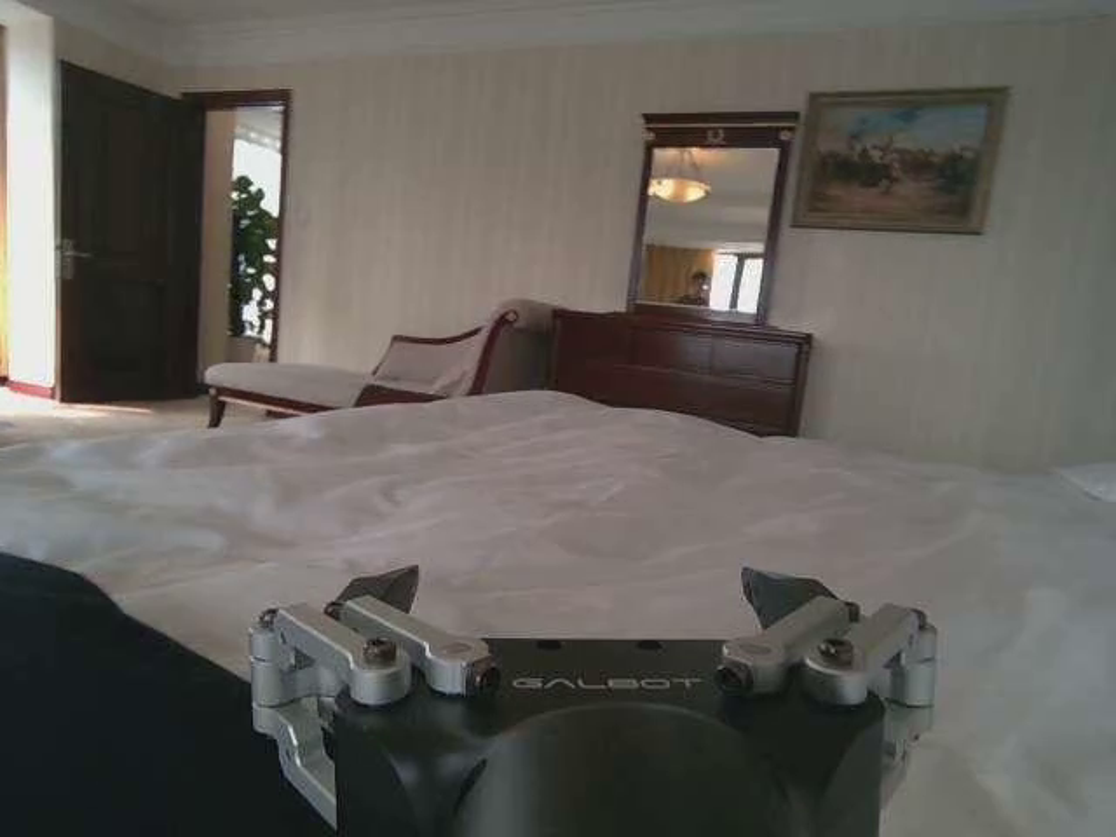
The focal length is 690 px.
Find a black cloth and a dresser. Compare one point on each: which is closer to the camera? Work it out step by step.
Black cloth: at (129, 740), depth ≈ 24.2 cm
Dresser: at (729, 374), depth ≈ 296.3 cm
Compare the depths: 24.2 < 296.3
Closer to the camera: black cloth
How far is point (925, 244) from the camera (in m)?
3.050
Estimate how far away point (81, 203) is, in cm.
399.0
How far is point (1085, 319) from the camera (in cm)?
285.4
